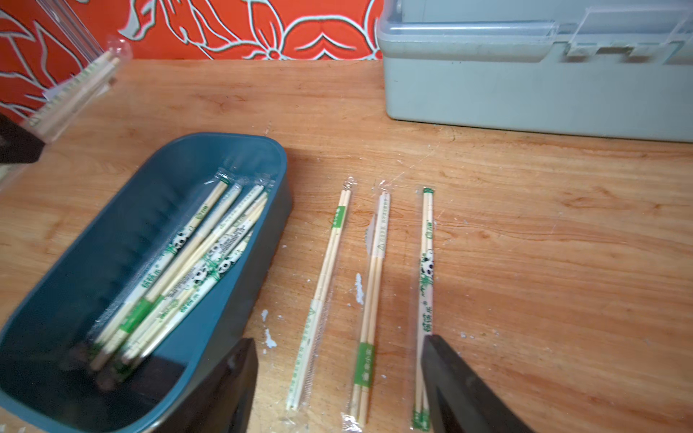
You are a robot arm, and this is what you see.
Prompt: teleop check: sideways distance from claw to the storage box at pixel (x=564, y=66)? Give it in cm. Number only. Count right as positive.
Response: 21.6

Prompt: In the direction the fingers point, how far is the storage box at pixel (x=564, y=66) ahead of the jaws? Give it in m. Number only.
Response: 0.207

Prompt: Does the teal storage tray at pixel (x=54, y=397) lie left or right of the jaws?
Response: left

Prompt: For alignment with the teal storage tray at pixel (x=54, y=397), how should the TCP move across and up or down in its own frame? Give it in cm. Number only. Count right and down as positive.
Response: -20.1, 9.7

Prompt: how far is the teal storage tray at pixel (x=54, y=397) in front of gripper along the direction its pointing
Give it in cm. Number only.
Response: 3.3

